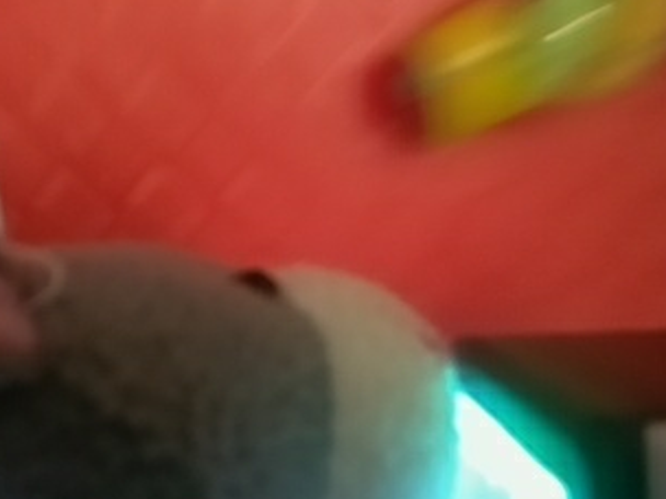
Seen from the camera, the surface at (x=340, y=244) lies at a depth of four inches.
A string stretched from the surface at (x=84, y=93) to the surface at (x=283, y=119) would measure one inch.
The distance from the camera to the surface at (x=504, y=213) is four inches.
